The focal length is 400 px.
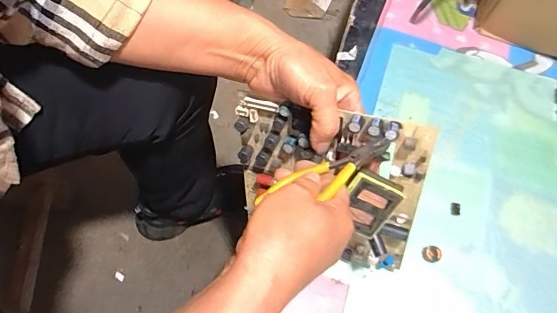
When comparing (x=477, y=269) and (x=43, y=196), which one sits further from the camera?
(x=43, y=196)

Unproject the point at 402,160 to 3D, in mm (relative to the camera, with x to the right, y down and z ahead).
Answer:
(108, 3, 349)

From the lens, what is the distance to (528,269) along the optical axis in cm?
45.8

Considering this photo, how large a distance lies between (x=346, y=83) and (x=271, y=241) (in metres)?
0.172

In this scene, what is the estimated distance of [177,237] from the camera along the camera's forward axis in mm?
745

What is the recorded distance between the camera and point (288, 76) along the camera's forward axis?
0.325 metres

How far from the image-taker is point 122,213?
748mm

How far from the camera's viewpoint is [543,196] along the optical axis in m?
0.507

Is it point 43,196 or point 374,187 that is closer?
point 374,187

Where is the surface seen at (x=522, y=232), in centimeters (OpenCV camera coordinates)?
(29.2, 9.1, 48.0)

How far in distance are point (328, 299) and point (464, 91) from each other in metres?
0.364

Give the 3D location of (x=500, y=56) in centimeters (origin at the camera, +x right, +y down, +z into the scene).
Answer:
(34.5, -15.6, 62.2)

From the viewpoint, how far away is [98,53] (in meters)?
0.311

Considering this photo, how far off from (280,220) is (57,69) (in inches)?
9.91

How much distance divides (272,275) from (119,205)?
0.606 m

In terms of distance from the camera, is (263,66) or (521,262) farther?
(521,262)

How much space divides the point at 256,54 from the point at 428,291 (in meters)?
0.315

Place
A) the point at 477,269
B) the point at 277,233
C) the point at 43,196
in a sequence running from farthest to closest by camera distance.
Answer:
the point at 43,196 → the point at 477,269 → the point at 277,233

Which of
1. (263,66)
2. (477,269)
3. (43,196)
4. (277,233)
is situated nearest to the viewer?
(277,233)

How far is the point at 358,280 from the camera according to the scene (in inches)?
17.43

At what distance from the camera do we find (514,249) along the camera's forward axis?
469 mm

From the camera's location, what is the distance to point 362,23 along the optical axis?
2.138ft

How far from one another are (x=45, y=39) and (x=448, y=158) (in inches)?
18.42
